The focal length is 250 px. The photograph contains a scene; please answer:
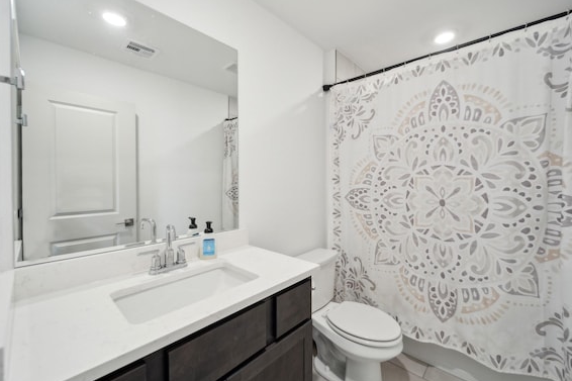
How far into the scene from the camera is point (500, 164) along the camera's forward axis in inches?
49.1

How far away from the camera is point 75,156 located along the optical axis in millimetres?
996

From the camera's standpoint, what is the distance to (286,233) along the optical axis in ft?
5.83

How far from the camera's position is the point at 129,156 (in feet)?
3.73

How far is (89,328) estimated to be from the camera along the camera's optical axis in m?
0.69

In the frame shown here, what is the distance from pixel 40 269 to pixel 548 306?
2176 mm

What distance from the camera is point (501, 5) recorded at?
1.56 metres

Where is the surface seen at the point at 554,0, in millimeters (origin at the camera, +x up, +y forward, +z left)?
(1218, 1482, -1722)

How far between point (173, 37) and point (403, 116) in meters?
1.40

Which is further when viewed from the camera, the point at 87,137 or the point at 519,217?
the point at 519,217

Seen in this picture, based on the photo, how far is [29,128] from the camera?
920 mm

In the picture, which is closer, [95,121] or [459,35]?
[95,121]

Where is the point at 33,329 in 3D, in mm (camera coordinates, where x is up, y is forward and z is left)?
(-369, 691, 665)

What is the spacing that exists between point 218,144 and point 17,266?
3.06ft

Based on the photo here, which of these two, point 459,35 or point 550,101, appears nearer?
point 550,101

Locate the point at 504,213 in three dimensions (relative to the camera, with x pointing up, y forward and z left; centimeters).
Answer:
(-12, 125, -116)

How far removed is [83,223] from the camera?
1032 mm

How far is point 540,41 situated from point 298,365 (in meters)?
1.88

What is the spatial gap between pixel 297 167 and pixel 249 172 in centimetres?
46

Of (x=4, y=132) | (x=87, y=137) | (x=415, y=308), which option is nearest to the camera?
(x=4, y=132)

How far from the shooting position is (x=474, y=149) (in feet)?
4.33

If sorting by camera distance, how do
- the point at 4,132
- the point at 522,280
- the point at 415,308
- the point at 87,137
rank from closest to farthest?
1. the point at 4,132
2. the point at 87,137
3. the point at 522,280
4. the point at 415,308

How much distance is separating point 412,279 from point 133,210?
1.63 m
